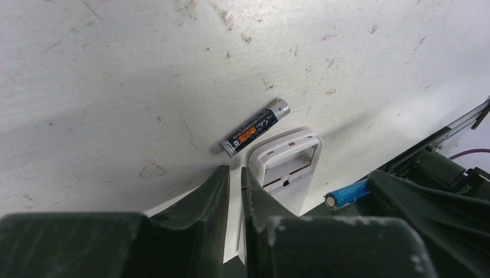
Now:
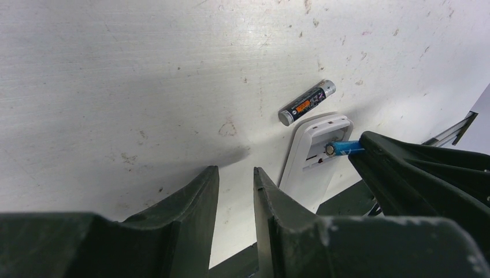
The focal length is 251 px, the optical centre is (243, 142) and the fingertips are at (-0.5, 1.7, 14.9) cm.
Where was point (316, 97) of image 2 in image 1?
[265, 122]
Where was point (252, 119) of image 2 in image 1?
[183, 155]
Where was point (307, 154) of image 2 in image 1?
[263, 181]
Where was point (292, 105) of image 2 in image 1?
[235, 134]
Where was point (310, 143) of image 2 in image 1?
[263, 172]
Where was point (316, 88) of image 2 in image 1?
[266, 110]
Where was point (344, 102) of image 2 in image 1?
[313, 114]
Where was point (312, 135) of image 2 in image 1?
[266, 163]
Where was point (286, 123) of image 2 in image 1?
[228, 154]
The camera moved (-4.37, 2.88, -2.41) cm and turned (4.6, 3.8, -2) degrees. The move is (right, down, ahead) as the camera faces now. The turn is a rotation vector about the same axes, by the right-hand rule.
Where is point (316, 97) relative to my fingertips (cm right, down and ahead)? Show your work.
Match in image 1: (265, 122)
Lens distortion: small
With the camera's turn undone = (265, 122) rotated by (-4.6, -3.8, 2) degrees = (249, 143)
Parallax in x = 249 - 316 = -67 px
Pixels from centre = 249 - 243 = 6 px
Depth = (focal length × move right - pixels from centre × move ahead) / parallax = (251 × (-4.37) - 6 × (-2.41)) / (-67) = (-1096.87 - (-14.46)) / (-67) = -1082.41 / (-67) = 16.2 cm
Right of the camera = (x - centre x) × depth / focal length = (316 - 243) × 16.2 / 251 = 4.7 cm
Down from the camera = (y - centre y) × depth / focal length = (97 - 142) × 16.2 / 251 = -2.9 cm
Offset = (right, down, depth) - fingertips = (4.7, -2.9, 16.2) - (-0.5, 1.7, 14.9) = (5.2, -4.6, 1.3) cm
If I closed now, would that point be between the fingertips? no
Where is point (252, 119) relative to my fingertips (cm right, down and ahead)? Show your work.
Match in image 1: (183, 155)
Lens distortion: small
With the camera's turn undone = (183, 155) rotated by (-4.6, -3.8, 2) degrees = (164, 173)
Parallax in x = 164 - 252 = -88 px
Pixels from centre = 164 - 243 = -79 px
Depth = (focal length × move right - pixels from centre × move ahead) / parallax = (251 × (-4.37) - (-79) × (-2.41)) / (-88) = (-1096.87 - 190.39) / (-88) = -1287.26 / (-88) = 14.6 cm
Right of the camera = (x - centre x) × depth / focal length = (252 - 243) × 14.6 / 251 = 0.5 cm
Down from the camera = (y - centre y) × depth / focal length = (119 - 142) × 14.6 / 251 = -1.3 cm
Offset = (right, down, depth) - fingertips = (0.5, -1.3, 14.6) - (-0.5, 1.7, 14.9) = (1.0, -3.0, -0.3) cm
If I closed now, would that point be between the fingertips? no
